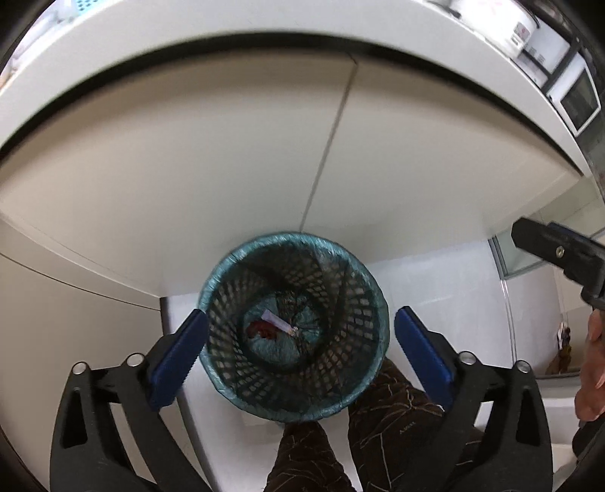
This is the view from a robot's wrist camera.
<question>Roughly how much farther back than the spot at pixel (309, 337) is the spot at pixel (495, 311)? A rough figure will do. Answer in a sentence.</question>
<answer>Measured from the camera, the spot at pixel (495, 311) sits behind the spot at pixel (309, 337) by 41 centimeters.</answer>
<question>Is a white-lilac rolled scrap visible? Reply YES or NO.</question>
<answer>YES</answer>
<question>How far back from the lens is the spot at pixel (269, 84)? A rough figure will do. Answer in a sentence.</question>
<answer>The range from the camera to the spot at pixel (269, 84) is 13 centimeters.</answer>
